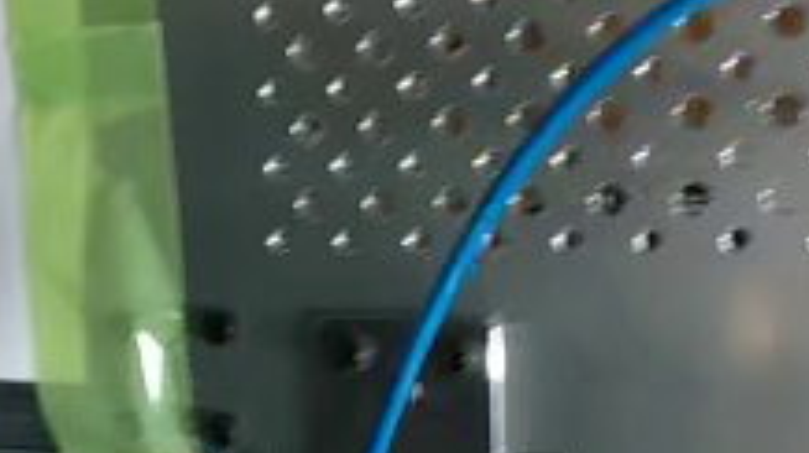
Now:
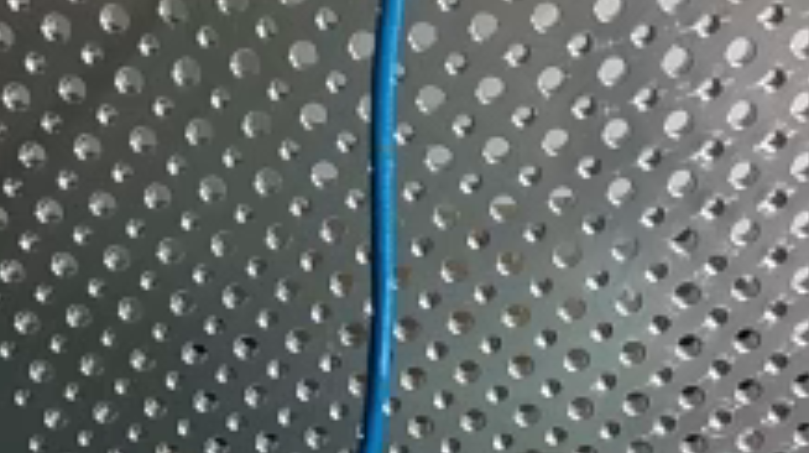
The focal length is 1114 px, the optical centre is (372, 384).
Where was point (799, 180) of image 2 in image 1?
out of view
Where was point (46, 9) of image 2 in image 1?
out of view
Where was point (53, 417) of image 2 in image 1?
out of view
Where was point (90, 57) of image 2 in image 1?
out of view
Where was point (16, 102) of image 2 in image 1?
out of view
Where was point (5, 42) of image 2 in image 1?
out of view
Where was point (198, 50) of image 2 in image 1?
out of view
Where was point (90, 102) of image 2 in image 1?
out of view
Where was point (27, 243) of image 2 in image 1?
out of view
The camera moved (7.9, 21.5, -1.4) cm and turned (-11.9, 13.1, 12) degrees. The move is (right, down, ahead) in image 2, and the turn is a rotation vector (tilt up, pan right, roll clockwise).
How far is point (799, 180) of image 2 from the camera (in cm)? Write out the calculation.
In image 1: out of view, so can't triangulate
Depth ≈ 37.5 cm
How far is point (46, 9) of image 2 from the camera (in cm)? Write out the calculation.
In image 1: out of view, so can't triangulate
Depth ≈ 36.9 cm
